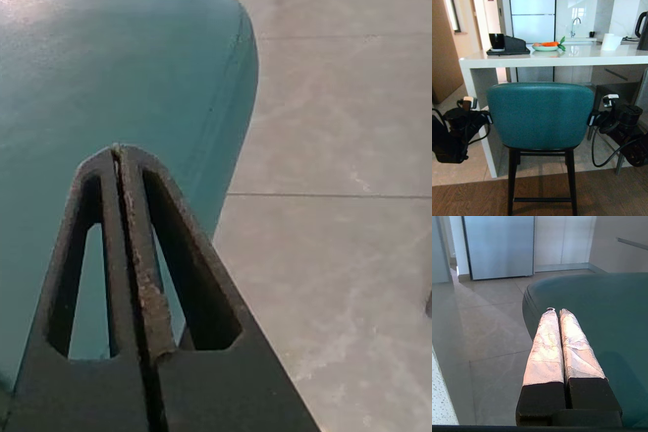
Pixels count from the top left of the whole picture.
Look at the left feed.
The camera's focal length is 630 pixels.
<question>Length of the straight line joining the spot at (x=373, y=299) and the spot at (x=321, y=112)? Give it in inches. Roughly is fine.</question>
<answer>20 inches</answer>
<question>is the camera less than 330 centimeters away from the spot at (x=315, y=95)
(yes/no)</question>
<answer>Yes</answer>
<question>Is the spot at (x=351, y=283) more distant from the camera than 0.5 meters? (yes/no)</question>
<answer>Yes</answer>
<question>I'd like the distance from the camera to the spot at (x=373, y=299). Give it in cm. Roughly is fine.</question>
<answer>100 centimeters</answer>
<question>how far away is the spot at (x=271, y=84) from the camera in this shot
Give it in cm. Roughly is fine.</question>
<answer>144 centimeters</answer>
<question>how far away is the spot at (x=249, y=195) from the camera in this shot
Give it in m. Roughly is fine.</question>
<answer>1.17 meters</answer>
